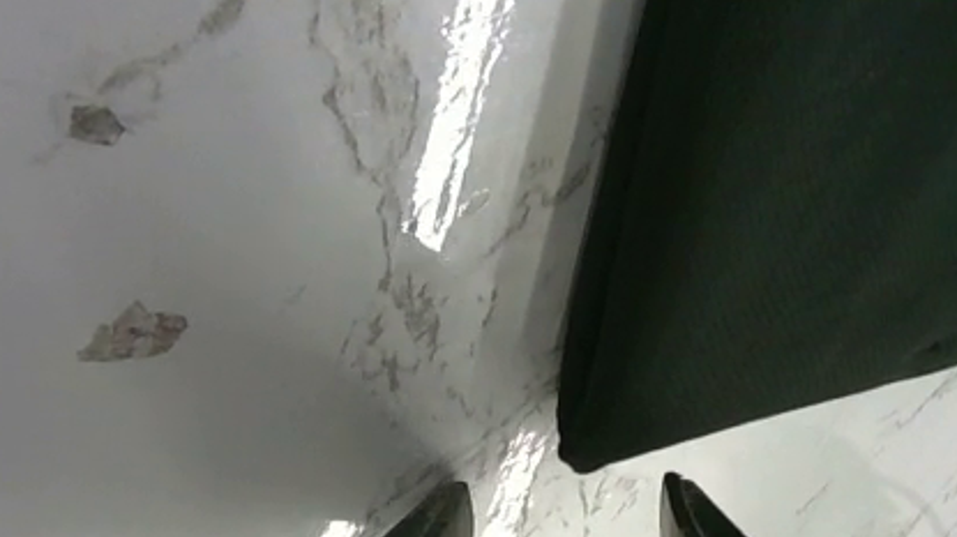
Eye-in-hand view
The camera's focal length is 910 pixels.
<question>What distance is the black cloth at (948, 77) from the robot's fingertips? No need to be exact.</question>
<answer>~10 centimetres</answer>
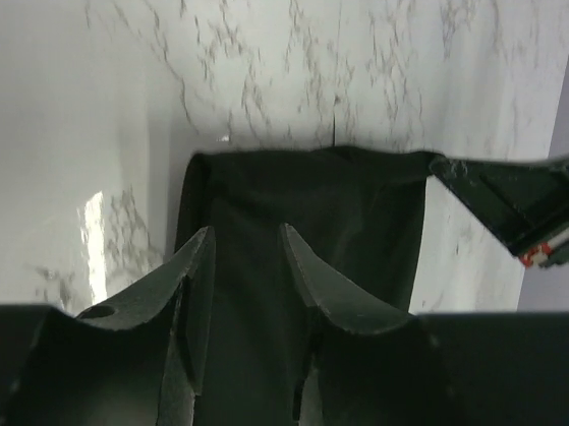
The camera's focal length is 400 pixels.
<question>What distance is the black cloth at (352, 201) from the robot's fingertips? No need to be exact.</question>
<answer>~14 centimetres</answer>
